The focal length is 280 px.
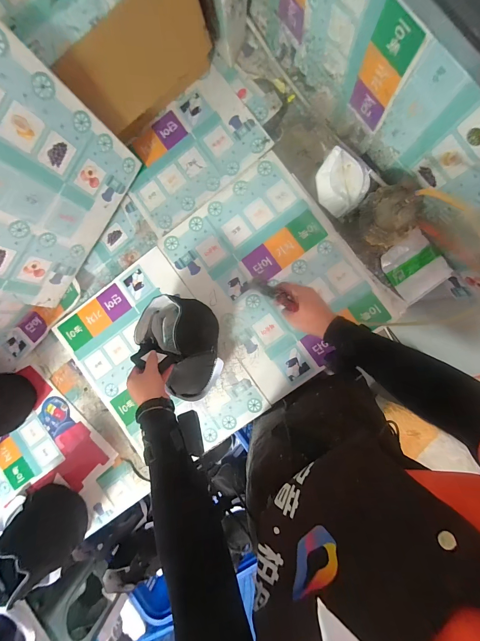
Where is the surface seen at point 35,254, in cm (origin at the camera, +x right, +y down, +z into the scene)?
(-48.6, -15.7, 66.9)

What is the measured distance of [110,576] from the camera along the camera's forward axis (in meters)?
1.107

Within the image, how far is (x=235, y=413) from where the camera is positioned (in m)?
0.768

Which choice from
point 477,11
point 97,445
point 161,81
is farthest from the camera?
point 97,445

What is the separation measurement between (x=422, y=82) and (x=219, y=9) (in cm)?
47.5

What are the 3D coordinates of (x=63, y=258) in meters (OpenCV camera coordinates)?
(-0.461, -0.162, 0.736)

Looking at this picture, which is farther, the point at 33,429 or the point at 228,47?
the point at 33,429

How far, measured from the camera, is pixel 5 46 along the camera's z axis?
0.440 meters

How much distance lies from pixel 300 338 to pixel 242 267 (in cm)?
24.1

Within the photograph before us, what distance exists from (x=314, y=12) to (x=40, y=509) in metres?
1.343

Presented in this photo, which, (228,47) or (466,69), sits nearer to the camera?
(466,69)

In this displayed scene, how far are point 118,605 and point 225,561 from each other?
1180 millimetres

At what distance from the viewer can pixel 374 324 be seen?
2.352 ft

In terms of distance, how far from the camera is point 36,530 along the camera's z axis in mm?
750

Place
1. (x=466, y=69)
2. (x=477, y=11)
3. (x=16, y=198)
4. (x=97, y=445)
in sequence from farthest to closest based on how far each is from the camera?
(x=97, y=445), (x=16, y=198), (x=466, y=69), (x=477, y=11)

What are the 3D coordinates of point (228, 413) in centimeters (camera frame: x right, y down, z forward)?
(-3.0, 25.5, 77.2)

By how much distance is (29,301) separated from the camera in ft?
2.431

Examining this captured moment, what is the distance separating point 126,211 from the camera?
2.609 ft

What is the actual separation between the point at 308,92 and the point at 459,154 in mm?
409

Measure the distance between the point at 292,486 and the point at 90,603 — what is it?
216.0 centimetres

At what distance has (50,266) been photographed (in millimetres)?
720

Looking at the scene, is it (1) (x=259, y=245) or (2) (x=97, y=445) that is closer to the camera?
(1) (x=259, y=245)

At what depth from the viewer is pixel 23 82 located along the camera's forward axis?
0.480 m
